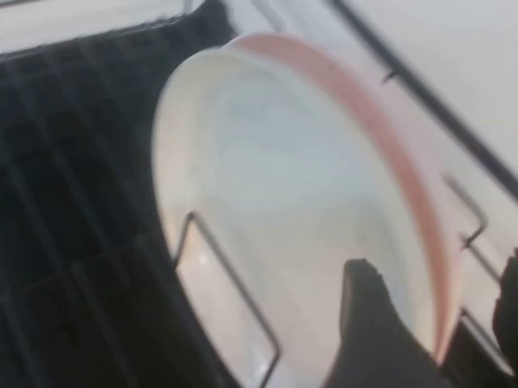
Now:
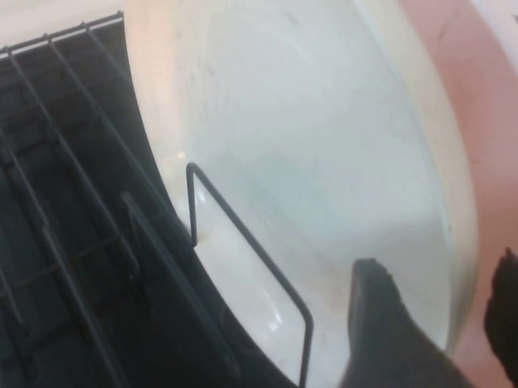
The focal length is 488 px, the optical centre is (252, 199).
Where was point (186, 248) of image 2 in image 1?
[167, 265]
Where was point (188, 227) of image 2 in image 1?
[172, 249]
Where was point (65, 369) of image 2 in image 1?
[59, 366]
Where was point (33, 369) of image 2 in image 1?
[30, 365]
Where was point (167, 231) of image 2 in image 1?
[150, 248]
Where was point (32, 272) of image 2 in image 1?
[28, 277]
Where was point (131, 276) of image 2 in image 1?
[117, 287]
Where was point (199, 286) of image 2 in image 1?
[176, 299]
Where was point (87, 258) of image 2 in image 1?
[78, 267]
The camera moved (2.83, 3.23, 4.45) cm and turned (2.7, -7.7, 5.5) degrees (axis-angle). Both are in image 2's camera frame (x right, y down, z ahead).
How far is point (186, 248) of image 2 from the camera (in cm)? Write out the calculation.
Same point in image 1: (167, 265)
Lens distortion: small
Without the rotation = (167, 265) rotated by (-2.7, 7.7, -5.5) degrees = (241, 292)
Parallax in x = 241 - 186 = 55 px
Pixels from centre = 241 - 252 = -11 px
Depth = (focal length · move right - pixels from centre · move ahead) / parallax = (488 · 2.83 - (-11) · 4.45) / 55 = (1381.04 - (-48.95)) / 55 = 1429.99 / 55 = 26.0 cm
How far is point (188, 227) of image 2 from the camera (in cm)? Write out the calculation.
Same point in image 1: (172, 249)
Lens distortion: small
Without the rotation = (172, 249) rotated by (-2.7, 7.7, -5.5) degrees = (244, 276)
Parallax in x = 244 - 188 = 56 px
Pixels from centre = 244 - 252 = -8 px
Depth = (focal length · move right - pixels from centre · move ahead) / parallax = (488 · 2.83 - (-8) · 4.45) / 56 = (1381.04 - (-35.6)) / 56 = 1416.64 / 56 = 25.3 cm
